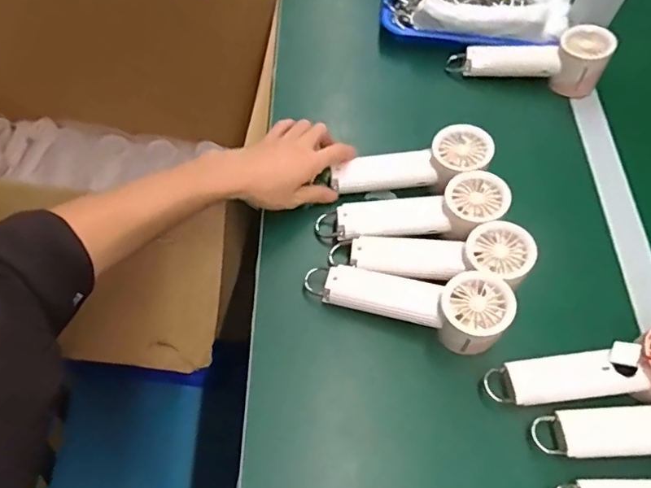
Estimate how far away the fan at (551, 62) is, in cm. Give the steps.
Edges: (449, 71), (617, 39)
True size: about 22.8 cm
Apparent size = sqrt((617 - 449)^2 + (71 - 39)^2) = 171 px
Focal length: about 490 px
Distance from the camera = focal length * true size / apparent size = 490 * 22.8 / 171 = 65.3 cm
